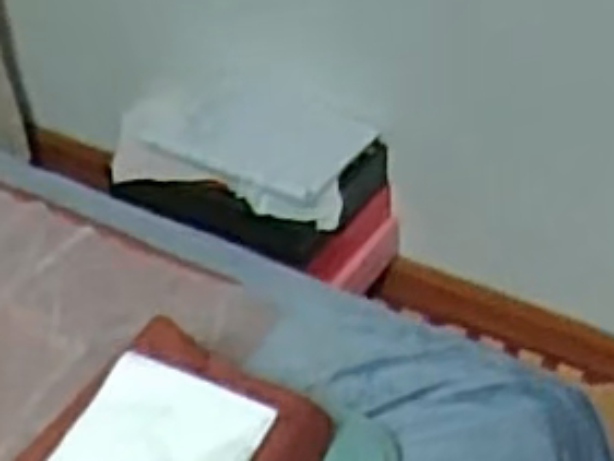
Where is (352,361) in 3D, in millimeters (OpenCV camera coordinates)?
(40, 113, 1070)

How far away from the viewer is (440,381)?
1.043 meters

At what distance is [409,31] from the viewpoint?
6.698 feet

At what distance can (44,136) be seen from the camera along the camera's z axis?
2.183m

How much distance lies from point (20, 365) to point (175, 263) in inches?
6.70

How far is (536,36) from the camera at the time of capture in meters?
1.955

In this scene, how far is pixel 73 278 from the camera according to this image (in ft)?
3.803

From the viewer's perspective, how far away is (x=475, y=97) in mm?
2033

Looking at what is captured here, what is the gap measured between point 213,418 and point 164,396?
0.126ft

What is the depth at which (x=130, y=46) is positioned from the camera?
2.231 m

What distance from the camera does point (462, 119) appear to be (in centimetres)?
205.8

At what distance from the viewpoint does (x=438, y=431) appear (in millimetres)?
988

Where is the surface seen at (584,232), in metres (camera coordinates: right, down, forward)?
(0.469, 0.001, 2.050)

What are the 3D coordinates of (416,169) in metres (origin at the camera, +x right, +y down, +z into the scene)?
(0.189, -0.105, 2.127)

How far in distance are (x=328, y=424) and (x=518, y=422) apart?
166 millimetres
